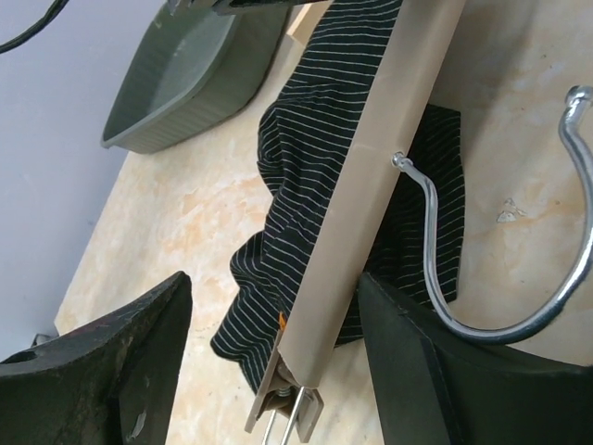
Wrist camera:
measured depth of the spot at 157,225:
474 mm
measured depth of the spot at 343,274:
148 mm
the spot at 209,137 camera depth:
456 mm
